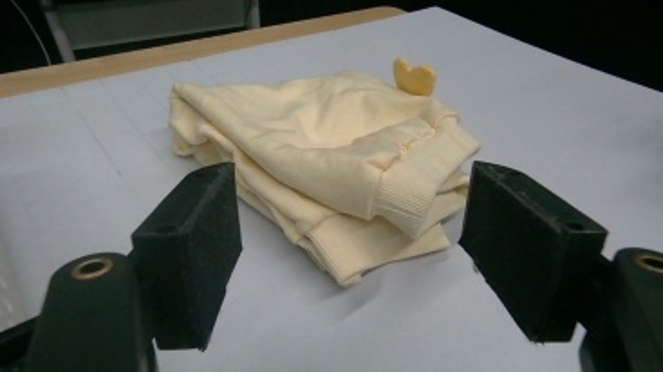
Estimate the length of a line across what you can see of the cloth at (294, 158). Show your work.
Actual size ≈ 20.0 cm
Endpoints: (171, 115), (450, 213)
Apparent size = √((450 − 171)² + (213 − 115)²) = 296 px
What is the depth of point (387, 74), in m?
0.42
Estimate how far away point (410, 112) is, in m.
0.28
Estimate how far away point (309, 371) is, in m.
0.18
